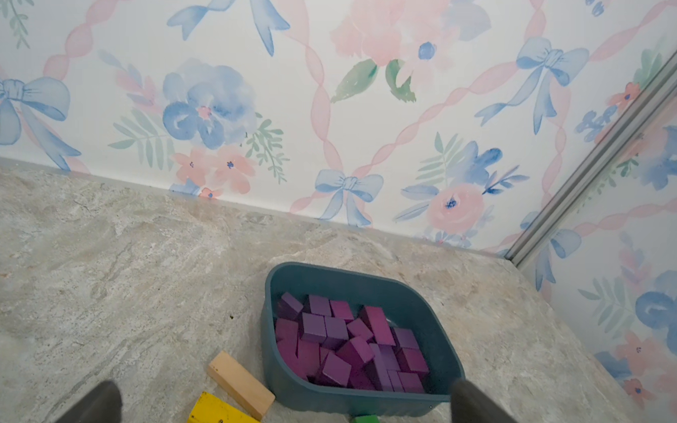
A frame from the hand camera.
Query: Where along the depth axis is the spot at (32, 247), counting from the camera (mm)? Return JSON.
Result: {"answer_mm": 364}
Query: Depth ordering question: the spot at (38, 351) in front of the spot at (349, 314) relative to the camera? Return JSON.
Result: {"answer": true}
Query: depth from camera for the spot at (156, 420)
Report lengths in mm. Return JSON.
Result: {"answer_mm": 302}
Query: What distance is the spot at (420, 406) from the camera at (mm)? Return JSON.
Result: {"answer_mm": 401}
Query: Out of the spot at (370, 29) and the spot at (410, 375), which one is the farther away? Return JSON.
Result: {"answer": "spot at (370, 29)"}
